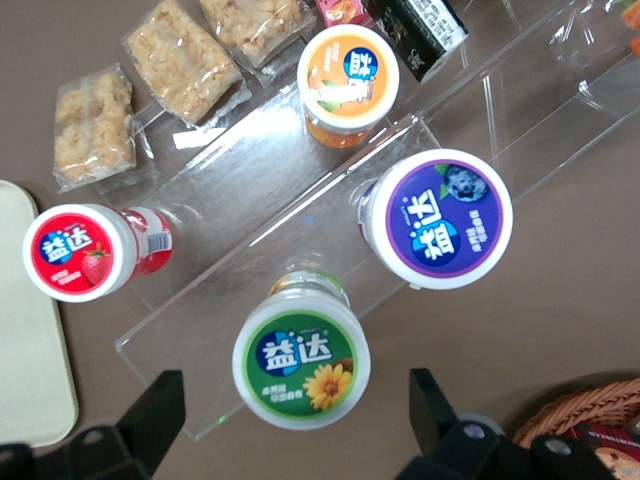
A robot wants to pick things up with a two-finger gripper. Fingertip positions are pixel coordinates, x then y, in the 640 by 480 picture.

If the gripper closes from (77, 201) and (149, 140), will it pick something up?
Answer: Yes

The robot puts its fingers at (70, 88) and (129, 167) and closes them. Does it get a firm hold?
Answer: No

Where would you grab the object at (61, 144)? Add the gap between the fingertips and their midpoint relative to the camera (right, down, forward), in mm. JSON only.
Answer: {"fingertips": [[52, 122], [148, 134]], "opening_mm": 88, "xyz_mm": [-203, -102, 347]}

